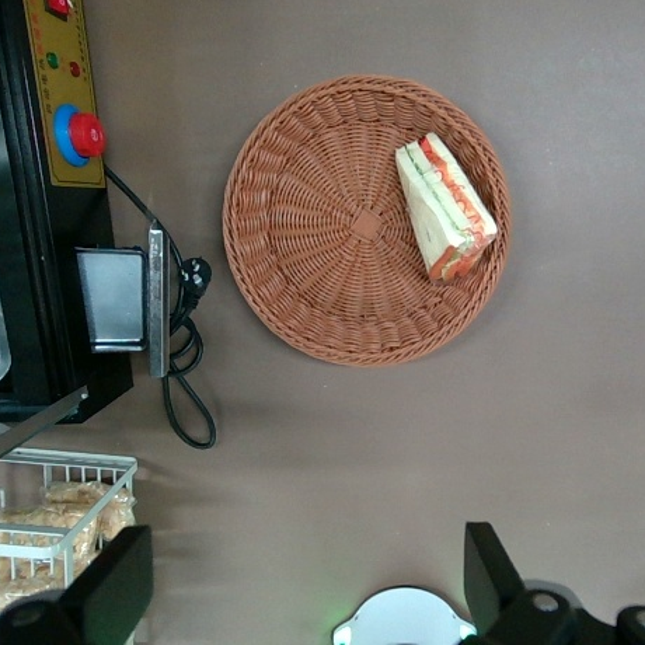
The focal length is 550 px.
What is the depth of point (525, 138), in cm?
58.2
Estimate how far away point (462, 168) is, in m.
0.564
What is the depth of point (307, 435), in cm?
65.3
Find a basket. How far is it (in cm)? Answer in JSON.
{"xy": [313, 240], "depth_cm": 59.0}
